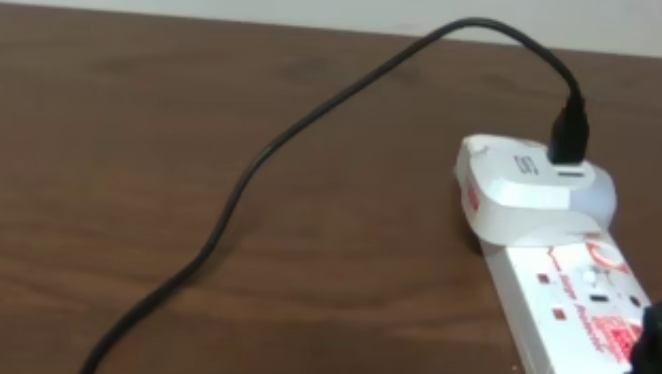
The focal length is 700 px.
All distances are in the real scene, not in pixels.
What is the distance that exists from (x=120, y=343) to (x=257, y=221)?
4.21 inches

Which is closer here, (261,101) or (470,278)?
(470,278)

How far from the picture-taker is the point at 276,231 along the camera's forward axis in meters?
0.379

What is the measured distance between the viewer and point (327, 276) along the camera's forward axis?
356 mm

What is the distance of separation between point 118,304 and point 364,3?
376 millimetres

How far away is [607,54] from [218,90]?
360 mm

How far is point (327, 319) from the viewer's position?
33.3 centimetres

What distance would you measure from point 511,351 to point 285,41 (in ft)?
1.128

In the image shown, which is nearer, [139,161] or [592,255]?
[592,255]

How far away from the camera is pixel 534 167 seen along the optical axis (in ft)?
1.152

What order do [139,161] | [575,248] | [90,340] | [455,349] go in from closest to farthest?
[90,340], [455,349], [575,248], [139,161]

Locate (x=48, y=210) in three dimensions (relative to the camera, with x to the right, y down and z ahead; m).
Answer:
(-0.156, 0.013, 0.372)

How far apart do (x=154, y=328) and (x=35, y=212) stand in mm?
110

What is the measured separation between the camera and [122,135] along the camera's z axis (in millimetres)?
439

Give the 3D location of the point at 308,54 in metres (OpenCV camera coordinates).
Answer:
(-0.019, -0.109, 0.564)

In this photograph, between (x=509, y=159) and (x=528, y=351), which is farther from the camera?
(x=509, y=159)

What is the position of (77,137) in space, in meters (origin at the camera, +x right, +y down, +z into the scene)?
(-0.163, -0.031, 0.431)

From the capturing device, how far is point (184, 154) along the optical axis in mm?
429

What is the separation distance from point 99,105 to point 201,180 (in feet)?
0.372

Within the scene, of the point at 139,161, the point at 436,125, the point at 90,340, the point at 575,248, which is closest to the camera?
the point at 90,340

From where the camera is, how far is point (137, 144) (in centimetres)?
43.2

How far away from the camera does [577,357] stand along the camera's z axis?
11.82 inches

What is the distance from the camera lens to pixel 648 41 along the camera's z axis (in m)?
0.635
